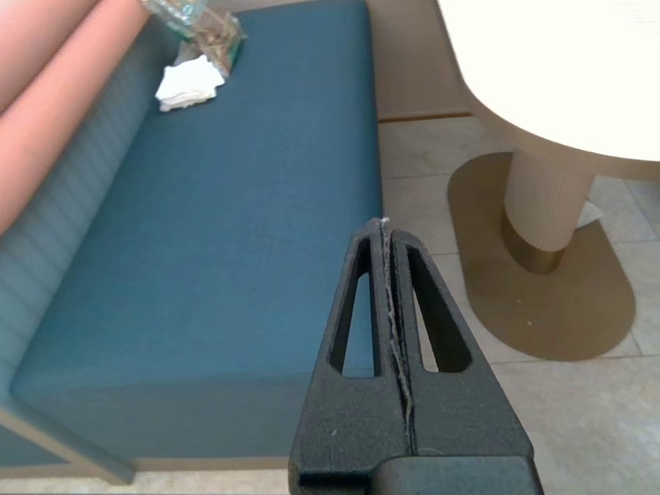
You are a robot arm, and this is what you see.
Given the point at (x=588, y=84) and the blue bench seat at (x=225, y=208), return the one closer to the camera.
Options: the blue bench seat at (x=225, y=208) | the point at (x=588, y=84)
the point at (x=588, y=84)
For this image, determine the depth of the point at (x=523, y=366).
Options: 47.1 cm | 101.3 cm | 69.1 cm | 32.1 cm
101.3 cm
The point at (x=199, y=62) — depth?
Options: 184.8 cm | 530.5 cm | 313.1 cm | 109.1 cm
109.1 cm
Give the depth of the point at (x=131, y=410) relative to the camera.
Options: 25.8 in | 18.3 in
25.8 in
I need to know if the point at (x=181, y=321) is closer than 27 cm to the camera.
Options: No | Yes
No
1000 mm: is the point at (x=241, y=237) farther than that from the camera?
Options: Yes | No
No
